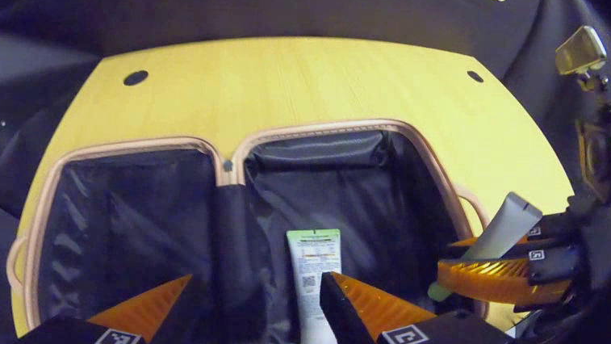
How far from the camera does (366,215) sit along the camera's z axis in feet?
0.965

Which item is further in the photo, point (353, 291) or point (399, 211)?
point (399, 211)

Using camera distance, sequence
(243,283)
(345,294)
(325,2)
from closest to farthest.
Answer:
(345,294), (243,283), (325,2)

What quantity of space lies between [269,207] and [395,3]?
0.532 m

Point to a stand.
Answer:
[593, 83]

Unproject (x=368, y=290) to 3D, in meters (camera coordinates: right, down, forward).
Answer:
(0.037, 0.072, 0.124)

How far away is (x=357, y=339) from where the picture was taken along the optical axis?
8.3 centimetres

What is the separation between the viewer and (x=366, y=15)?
0.456 m

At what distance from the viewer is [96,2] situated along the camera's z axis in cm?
24.9

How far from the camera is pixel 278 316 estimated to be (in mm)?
222

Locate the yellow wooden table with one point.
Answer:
[307, 85]

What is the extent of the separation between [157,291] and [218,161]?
17.1 cm

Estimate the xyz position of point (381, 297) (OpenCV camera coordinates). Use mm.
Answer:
(42, 72, 115)

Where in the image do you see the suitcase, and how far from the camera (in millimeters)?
(129,145), 250 millimeters

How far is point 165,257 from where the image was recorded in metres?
0.230

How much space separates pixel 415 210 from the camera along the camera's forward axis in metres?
0.295

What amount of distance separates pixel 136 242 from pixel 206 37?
0.466 metres

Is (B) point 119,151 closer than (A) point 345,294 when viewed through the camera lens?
No

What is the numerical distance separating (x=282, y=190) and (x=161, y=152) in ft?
0.494

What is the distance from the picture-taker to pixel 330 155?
11.56 inches
